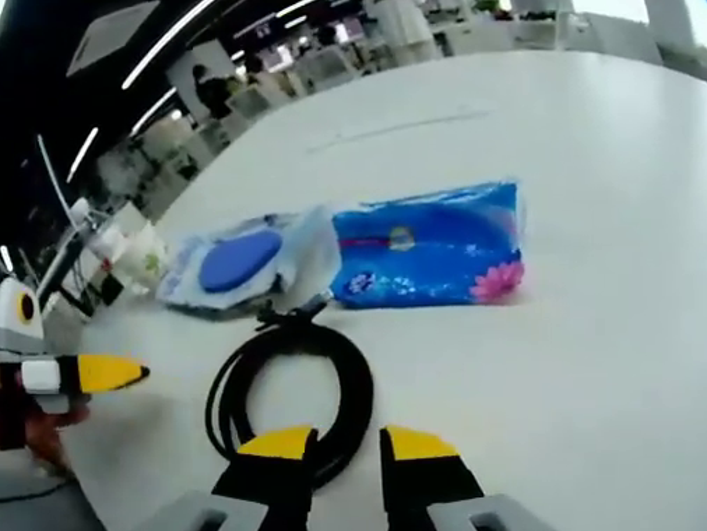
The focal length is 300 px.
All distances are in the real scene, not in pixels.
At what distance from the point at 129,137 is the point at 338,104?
485.5 centimetres

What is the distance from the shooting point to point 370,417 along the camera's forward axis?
134mm

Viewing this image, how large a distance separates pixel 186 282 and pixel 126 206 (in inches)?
70.63

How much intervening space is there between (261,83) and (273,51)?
0.978m

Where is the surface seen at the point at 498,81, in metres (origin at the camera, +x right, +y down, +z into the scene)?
(0.268, -0.343, 0.421)

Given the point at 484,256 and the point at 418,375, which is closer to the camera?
the point at 418,375

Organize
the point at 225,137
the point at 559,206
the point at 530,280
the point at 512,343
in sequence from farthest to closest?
1. the point at 225,137
2. the point at 559,206
3. the point at 530,280
4. the point at 512,343

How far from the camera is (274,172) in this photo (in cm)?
44.9

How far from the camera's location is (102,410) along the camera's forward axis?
0.732ft

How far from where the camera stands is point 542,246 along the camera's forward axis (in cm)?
16.6

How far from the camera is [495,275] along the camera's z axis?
0.162 m

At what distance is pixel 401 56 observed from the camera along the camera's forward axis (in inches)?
87.16

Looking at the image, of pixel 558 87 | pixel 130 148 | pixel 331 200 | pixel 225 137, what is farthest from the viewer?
pixel 130 148

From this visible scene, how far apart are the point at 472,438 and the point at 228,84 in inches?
121.07

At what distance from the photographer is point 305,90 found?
2.795 metres

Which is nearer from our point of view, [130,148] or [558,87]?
[558,87]

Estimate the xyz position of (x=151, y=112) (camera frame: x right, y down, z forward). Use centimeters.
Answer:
(-315.0, -252.6, 342.4)

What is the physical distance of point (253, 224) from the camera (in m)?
0.324

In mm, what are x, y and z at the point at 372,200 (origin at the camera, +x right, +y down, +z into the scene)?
(18, -62, 277)

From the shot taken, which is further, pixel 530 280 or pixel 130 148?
pixel 130 148

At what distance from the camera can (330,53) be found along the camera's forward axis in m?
2.135

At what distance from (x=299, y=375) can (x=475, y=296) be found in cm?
11.7

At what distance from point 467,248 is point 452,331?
0.059 m
